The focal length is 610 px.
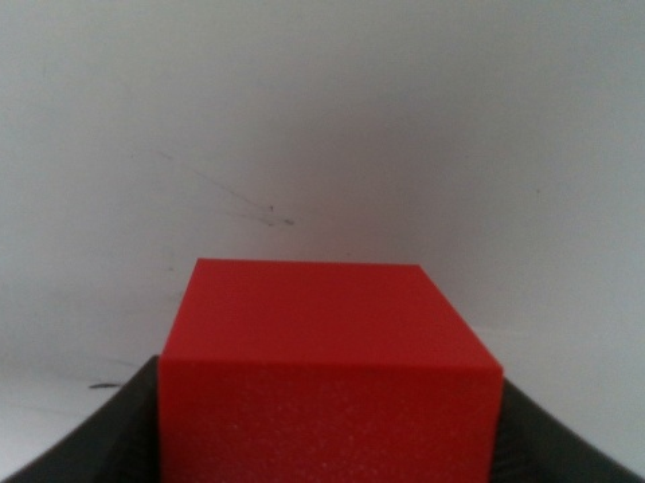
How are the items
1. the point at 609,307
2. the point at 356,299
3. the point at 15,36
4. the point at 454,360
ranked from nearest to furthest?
the point at 454,360
the point at 356,299
the point at 15,36
the point at 609,307

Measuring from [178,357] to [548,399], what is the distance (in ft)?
0.405

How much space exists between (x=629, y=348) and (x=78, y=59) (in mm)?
160

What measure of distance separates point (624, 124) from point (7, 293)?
16.5 cm

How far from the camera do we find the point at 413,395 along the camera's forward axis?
0.086 metres

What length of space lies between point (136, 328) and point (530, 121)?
115mm

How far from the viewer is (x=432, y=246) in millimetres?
160

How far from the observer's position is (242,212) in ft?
0.510

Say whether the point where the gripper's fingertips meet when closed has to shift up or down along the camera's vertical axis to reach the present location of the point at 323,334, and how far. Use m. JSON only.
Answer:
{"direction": "up", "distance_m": 0.018}

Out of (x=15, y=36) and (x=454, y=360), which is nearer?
(x=454, y=360)

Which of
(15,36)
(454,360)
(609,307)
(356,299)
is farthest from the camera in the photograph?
(609,307)

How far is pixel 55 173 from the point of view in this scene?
0.501ft

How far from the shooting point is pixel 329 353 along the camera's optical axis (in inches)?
3.44

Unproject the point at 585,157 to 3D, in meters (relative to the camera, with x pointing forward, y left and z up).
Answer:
(0.156, -0.064, 0.021)

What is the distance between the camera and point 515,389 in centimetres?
10.7

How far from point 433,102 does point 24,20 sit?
0.334ft

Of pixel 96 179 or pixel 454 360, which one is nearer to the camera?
pixel 454 360

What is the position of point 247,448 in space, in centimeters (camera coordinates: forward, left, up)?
(8.5, 1.1, -2.9)

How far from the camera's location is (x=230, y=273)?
12.4 centimetres

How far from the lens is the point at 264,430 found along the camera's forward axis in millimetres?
85

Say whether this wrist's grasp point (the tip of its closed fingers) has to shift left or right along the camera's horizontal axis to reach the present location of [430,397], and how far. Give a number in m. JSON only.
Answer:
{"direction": "right", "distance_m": 0.018}

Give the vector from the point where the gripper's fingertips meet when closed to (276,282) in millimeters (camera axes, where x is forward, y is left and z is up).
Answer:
(0, 6, 25)

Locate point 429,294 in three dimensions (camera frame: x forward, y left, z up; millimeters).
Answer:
(120, -21, -10)

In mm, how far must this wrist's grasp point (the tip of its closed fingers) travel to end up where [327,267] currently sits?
30

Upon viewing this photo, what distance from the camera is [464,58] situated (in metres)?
0.149

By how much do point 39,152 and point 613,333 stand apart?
0.157 metres

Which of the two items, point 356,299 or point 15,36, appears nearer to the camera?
point 356,299
